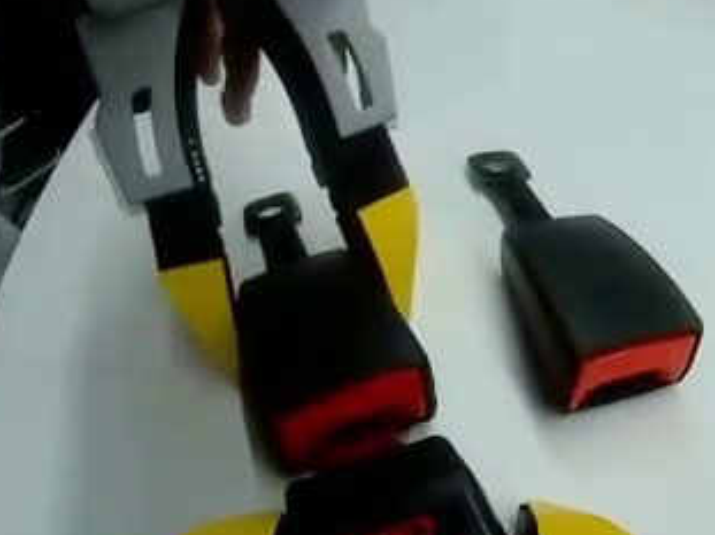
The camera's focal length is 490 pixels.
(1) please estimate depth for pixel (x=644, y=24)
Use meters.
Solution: approximately 0.485 m
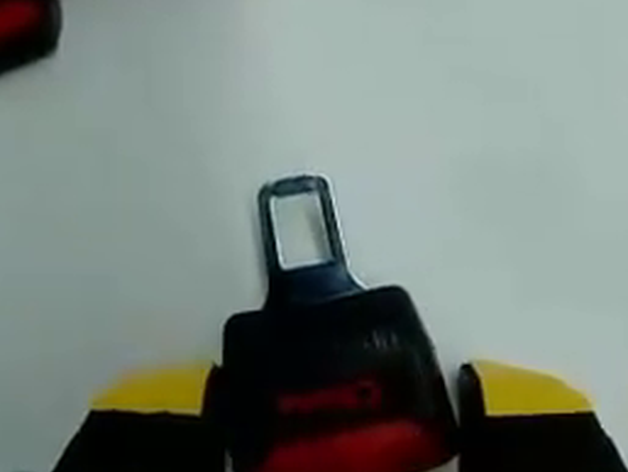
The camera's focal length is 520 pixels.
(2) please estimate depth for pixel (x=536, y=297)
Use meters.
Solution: approximately 0.152 m
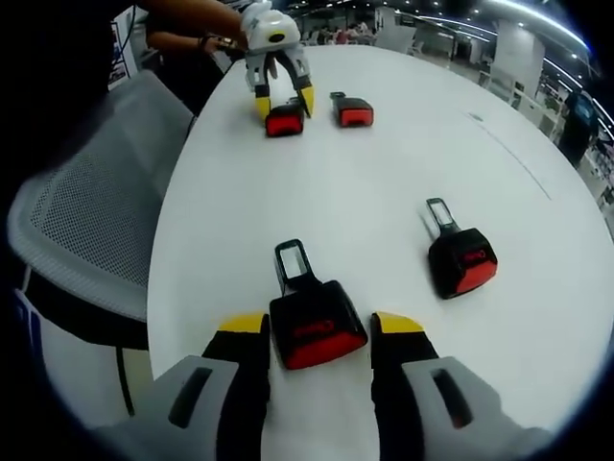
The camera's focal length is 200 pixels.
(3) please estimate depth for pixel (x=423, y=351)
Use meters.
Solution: approximately 0.064 m
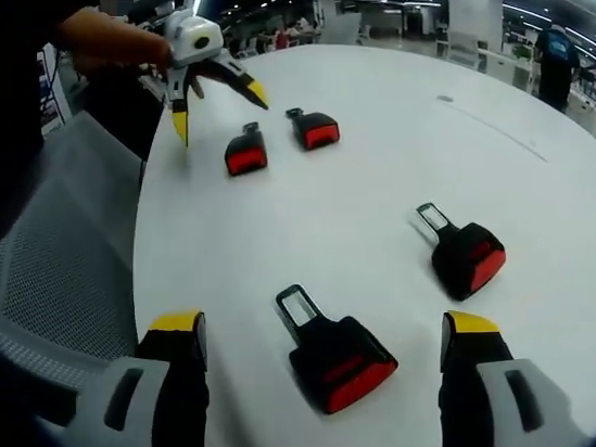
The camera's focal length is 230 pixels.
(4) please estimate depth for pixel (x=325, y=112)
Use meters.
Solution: approximately 0.393 m
